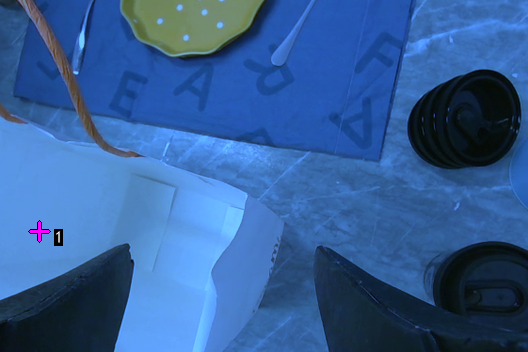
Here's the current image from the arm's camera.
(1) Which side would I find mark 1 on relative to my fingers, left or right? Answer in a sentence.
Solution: I'm going with left.
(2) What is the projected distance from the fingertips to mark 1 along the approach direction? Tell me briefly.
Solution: 11.7 cm from the fingertips.
